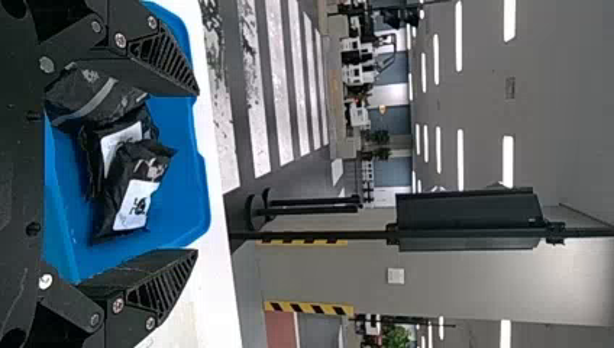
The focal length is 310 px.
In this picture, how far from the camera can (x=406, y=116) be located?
11.50 metres

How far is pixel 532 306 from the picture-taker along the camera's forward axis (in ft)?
7.54

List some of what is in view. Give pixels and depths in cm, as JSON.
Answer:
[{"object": "banded packet", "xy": [93, 102], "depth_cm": 32.8}]

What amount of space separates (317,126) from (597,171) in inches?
152.97

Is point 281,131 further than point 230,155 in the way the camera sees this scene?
Yes

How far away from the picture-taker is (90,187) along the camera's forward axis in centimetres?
36.1

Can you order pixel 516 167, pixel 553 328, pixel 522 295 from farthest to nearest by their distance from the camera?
pixel 516 167 > pixel 553 328 > pixel 522 295

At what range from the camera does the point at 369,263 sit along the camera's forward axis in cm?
252.8

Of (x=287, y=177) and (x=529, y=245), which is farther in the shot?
(x=287, y=177)

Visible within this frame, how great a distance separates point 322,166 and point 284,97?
2.33 metres

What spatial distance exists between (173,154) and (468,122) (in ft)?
19.95

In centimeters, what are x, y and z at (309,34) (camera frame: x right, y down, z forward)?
(2.9, -230.6, 519.0)

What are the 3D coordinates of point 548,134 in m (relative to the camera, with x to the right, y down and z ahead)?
(2.380, -0.383, 3.069)

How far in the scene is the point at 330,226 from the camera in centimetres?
274.6

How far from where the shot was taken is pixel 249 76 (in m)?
2.75

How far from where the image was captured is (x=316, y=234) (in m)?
1.80

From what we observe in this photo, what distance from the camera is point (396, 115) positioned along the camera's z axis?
11551 millimetres

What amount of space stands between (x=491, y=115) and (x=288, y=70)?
9.867 feet
